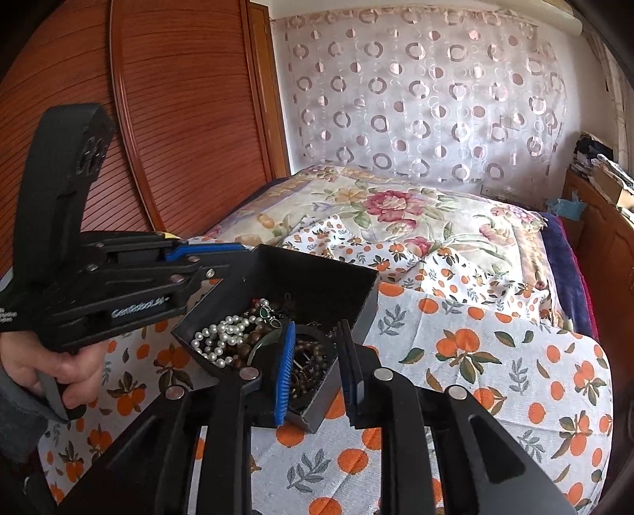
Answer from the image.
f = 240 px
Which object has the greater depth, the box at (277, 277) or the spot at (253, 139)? The spot at (253, 139)
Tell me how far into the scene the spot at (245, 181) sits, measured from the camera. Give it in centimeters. 113.8 cm
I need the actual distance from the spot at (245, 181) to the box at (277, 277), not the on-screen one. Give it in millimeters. 1044 mm
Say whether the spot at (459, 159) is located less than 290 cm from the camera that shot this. Yes
